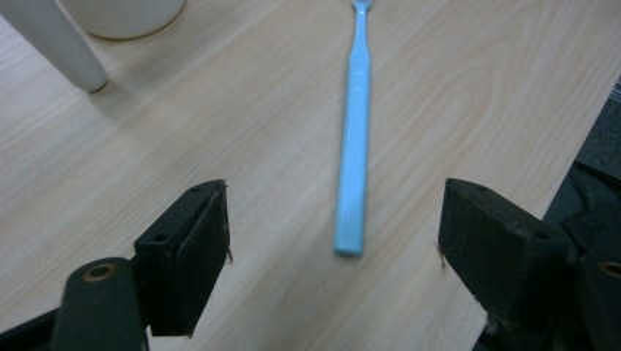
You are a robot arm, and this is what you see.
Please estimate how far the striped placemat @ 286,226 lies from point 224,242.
I can't see the striped placemat here.
Give a pixel on a toothbrush, and its distance along the optical axis in inches.
353,138, 6.2 inches
What's the distance from my viewpoint to point 299,323?
Judging by eye, point 299,323 is 5.0 inches from the camera.
